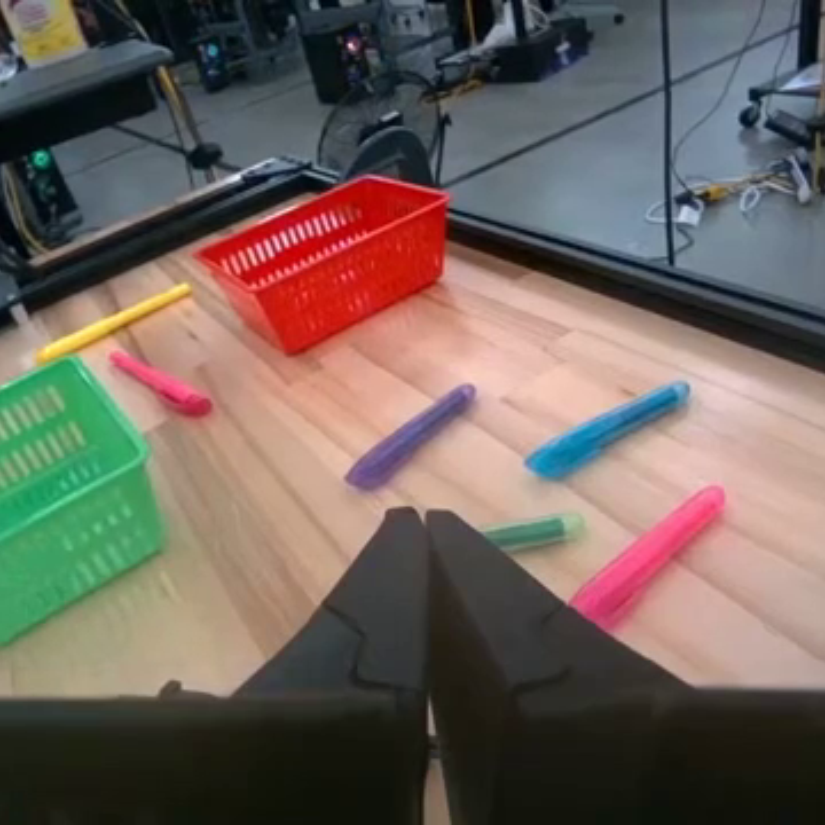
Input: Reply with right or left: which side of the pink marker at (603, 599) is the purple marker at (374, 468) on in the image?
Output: left
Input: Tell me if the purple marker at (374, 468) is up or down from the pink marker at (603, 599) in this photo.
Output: up
